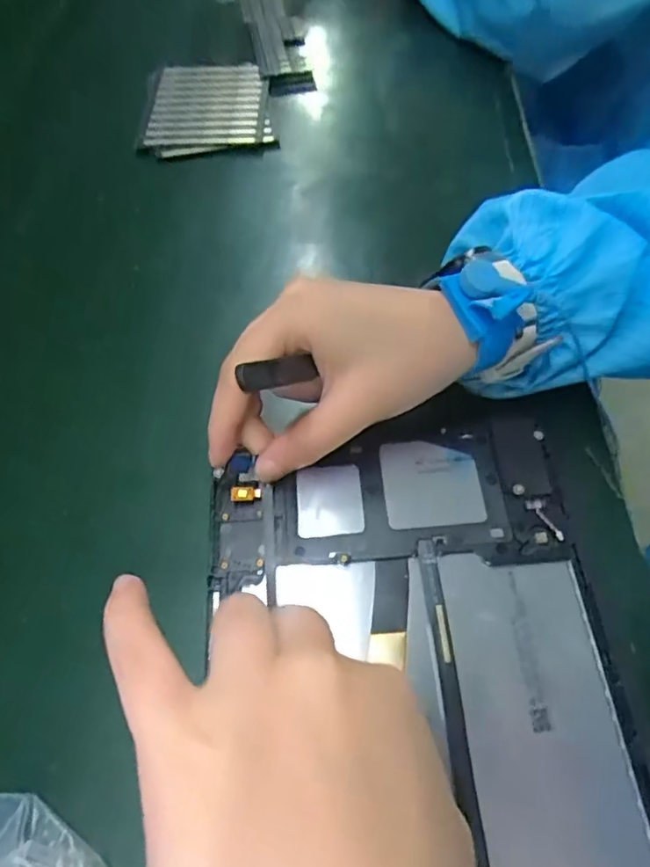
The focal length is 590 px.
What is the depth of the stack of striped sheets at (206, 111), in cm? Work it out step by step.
Edge pixels: (136, 143), (272, 126)
Real size ≈ 10.2 cm
Apparent size = √((272 − 136)² + (143 − 126)²) = 137 px
Distance = focal length × real size ÷ apparent size = 590 × 10.2 ÷ 137 = 43.9 cm
